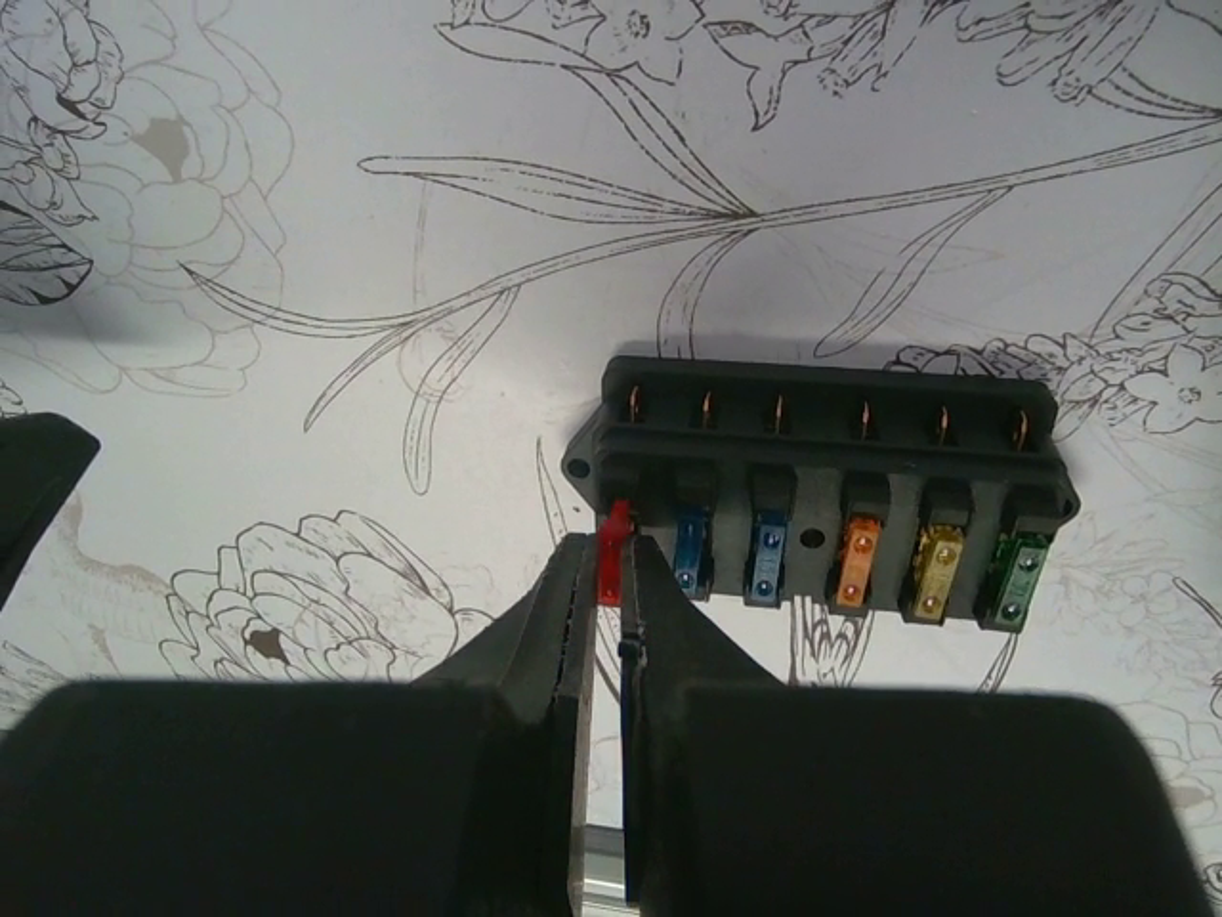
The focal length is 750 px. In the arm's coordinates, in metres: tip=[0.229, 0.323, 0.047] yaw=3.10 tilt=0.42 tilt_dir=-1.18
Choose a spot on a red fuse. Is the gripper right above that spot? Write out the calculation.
Red fuse: pixel (611, 545)
Spot straight below the gripper: (601, 519)
Offset right in the image ≈ 0.006 m
Offset up in the image ≈ 0.008 m (as if seen from straight overhead; perspective puts the point's pixel below the landing spot)
Image right, in the arm's axes = (cos(yaw), sin(yaw)) = (cos(3.10), sin(3.10)) = (-0.999, 0.042)
Image up, in the arm's axes = (-sin(yaw), cos(yaw)) = (-0.042, -0.999)
Move = offset right × image right + offset up × image up = 0.006 × (-0.999, 0.042) + 0.008 × (-0.042, -0.999) = (-0.006, -0.008) m
Goal = tip + move = (0.229, 0.323) + (-0.006, -0.008) = (0.223, 0.315) m
Distance to move = √((-0.006)² + (-0.008)²) = 0.010 m
Lined up (within 0.02 m)? 0.010 < 0.02, so yes
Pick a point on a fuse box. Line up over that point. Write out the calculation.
Fuse box: pixel (821, 459)
Spot straight below the gripper: (601, 519)
Offset right in the image ≈ 0.043 m
Offset up in the image ≈ 0.016 m
Image right, in the arm's axes = (cos(yaw), sin(yaw)) = (cos(3.10), sin(3.10)) = (-0.999, 0.042)
Image up, in the arm's axes = (-sin(yaw), cos(yaw)) = (-0.042, -0.999)
Move = offset right × image right + offset up × image up = 0.043 × (-0.999, 0.042) + 0.016 × (-0.042, -0.999) = (-0.044, -0.014) m
Goal = tip + move = (0.229, 0.323) + (-0.044, -0.014) = (0.185, 0.309) m
Distance to move = √((-0.044)² + (-0.014)²) = 0.046 m
Lined up before the move (within 0.02 m)? 0.046 ≥ 0.02, so no
